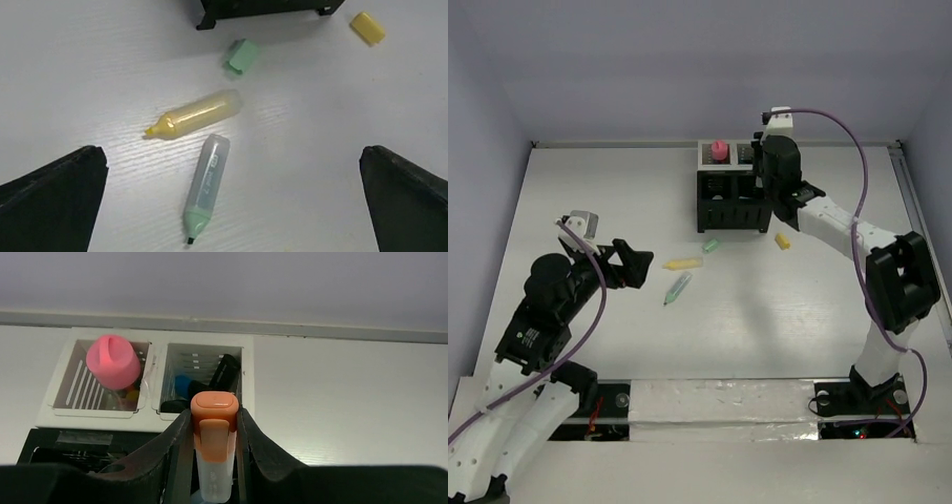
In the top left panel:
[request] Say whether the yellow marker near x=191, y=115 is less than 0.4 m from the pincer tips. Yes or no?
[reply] Yes
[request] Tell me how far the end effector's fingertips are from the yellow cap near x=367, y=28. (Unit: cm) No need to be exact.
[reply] 44
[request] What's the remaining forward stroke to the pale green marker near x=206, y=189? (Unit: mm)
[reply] 103
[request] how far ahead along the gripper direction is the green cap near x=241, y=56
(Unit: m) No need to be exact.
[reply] 0.25
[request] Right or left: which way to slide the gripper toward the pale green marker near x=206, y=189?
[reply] left
